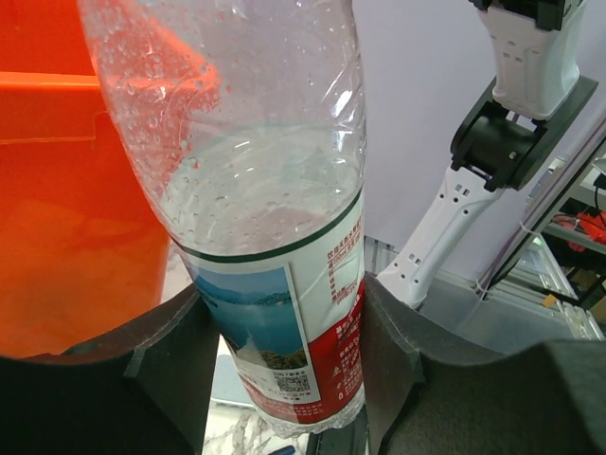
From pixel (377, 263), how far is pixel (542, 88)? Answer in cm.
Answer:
Roughly 52 cm.
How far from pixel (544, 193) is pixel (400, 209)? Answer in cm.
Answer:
Roughly 29 cm.
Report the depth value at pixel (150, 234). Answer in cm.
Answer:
Roughly 37 cm.
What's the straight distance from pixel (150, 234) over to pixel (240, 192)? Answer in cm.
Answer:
Roughly 32 cm.
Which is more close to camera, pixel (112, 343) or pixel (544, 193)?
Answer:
Pixel (112, 343).
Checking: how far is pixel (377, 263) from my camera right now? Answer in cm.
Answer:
Roughly 80 cm.
